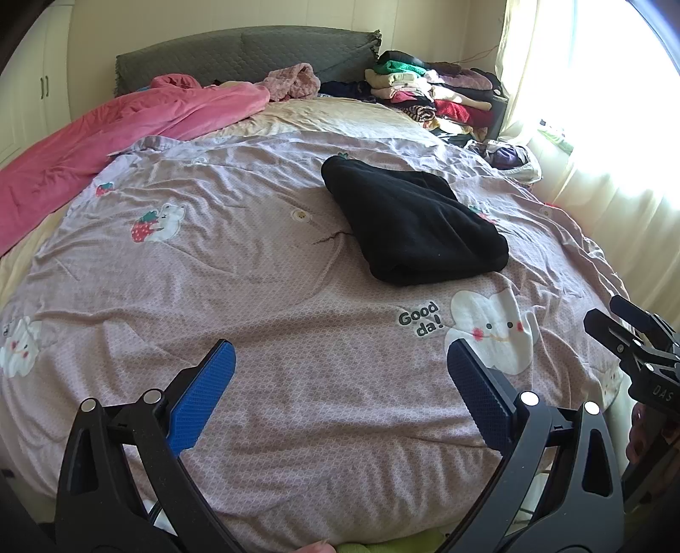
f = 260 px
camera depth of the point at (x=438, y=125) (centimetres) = 147.9
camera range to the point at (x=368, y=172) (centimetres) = 34.4
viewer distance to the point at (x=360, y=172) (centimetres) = 33.5
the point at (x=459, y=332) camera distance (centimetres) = 23.5
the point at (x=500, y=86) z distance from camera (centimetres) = 142.4
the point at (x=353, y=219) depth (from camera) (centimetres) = 30.5
